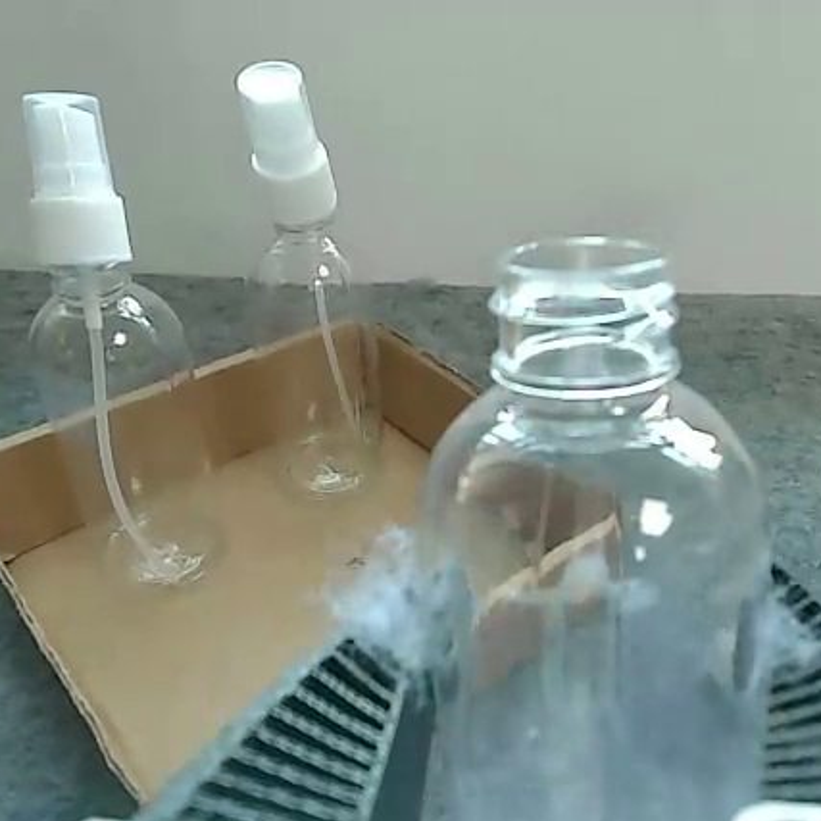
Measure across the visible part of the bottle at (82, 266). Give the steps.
Physical span: about 14.9 cm
Endpoints: (29, 94), (179, 583)
Apparent span = sqrt((179 - 29)^2 + (583 - 94)^2) = 511 px
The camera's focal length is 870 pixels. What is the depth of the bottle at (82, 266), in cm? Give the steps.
Distance from the camera = focal length * physical span / apparent span = 870 * 14.9 / 511 = 25.4 cm
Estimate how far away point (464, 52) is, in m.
0.397
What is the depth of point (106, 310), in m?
0.236
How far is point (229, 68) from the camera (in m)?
0.403
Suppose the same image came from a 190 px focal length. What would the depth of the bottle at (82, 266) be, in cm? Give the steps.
Distance from the camera = focal length * physical span / apparent span = 190 * 14.9 / 511 = 5.5 cm
